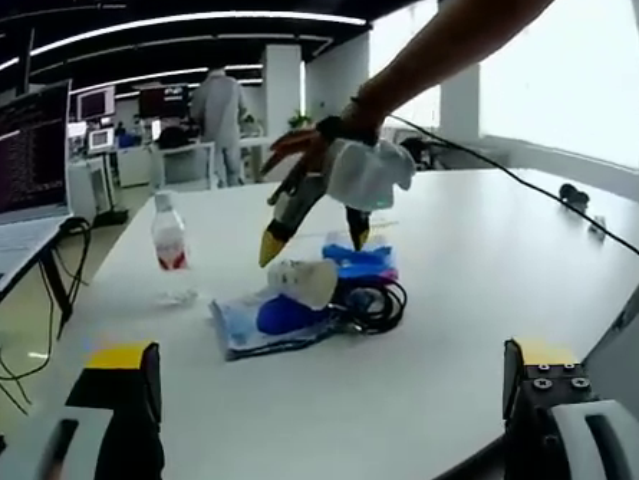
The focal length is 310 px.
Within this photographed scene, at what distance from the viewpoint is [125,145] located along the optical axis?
15.051ft

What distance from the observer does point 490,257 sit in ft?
1.87

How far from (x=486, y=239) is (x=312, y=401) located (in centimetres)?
57.5

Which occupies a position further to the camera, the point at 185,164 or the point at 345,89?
the point at 345,89

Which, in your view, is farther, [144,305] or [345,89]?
[345,89]

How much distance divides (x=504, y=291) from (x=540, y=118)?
242.3 centimetres

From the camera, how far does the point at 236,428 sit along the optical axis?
24.9 cm

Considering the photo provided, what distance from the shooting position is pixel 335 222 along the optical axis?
0.79m

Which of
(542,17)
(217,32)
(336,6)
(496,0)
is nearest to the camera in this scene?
(496,0)

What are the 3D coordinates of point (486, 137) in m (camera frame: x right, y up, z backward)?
(1.650, 0.988, -2.555)

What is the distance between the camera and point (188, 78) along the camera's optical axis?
5523 millimetres

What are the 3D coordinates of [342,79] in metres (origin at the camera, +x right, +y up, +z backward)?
(0.426, 2.961, -5.081)

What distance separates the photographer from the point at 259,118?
19.051 feet

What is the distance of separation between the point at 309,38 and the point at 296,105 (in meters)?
1.38

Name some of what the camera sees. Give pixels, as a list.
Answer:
- open laptop (13, 186)
- plastic water bottle (170, 240)

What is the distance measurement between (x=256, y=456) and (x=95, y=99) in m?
3.67

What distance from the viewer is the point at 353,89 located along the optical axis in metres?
4.81

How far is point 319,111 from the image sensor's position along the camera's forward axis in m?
6.03
